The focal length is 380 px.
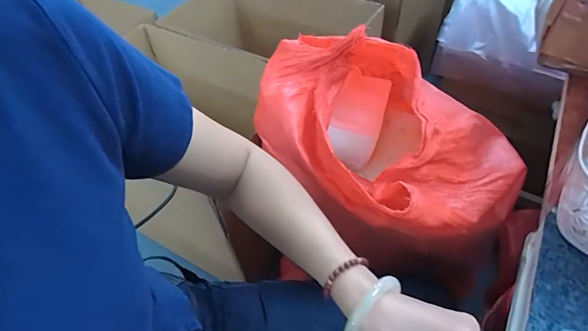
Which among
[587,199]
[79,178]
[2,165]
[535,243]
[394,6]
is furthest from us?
[394,6]

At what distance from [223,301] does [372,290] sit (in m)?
0.309

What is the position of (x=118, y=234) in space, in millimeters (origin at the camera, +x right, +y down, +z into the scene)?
(-111, 44, 242)

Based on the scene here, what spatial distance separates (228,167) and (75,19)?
0.212 meters

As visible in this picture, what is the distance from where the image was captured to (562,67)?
1.960ft

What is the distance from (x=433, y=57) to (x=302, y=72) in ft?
2.338

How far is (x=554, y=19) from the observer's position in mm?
577

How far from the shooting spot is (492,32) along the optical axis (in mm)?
990

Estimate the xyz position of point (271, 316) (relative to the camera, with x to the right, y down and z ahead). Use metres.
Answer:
(-0.031, 0.216, 0.541)

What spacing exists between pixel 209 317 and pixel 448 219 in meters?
0.337

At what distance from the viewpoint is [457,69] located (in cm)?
114.0

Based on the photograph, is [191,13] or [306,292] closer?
[306,292]

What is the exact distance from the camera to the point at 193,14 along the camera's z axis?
122.1cm

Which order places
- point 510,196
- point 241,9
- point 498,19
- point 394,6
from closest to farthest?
point 510,196 < point 498,19 < point 394,6 < point 241,9

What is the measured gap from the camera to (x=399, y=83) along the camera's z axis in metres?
0.742

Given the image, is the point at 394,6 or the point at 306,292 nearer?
the point at 306,292

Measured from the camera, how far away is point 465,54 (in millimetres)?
1077

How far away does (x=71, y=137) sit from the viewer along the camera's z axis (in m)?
0.215

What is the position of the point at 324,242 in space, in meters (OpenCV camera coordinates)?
(0.029, 0.073, 0.353)

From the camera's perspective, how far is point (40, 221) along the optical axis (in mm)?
195

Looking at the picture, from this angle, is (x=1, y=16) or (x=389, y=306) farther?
(x=389, y=306)

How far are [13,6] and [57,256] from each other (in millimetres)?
131

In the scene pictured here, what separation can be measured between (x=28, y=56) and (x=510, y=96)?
120.5 cm
